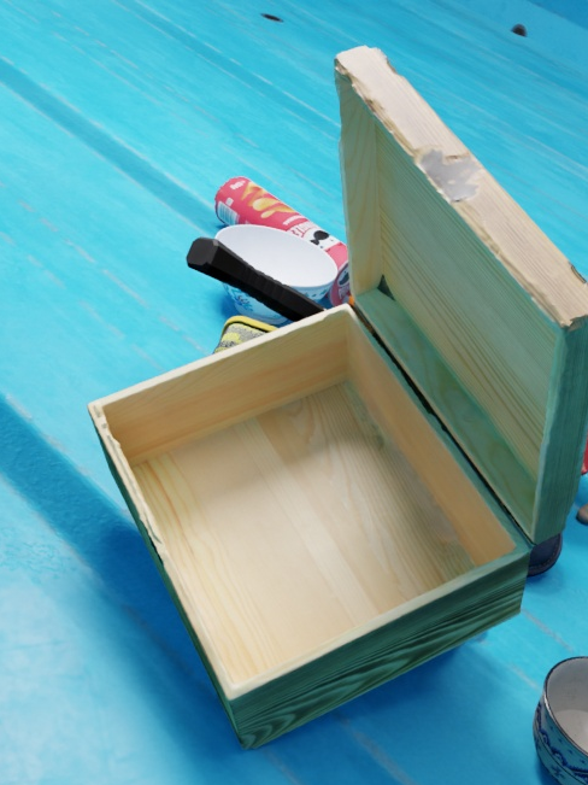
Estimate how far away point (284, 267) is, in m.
1.244
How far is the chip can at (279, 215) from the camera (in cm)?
140.8
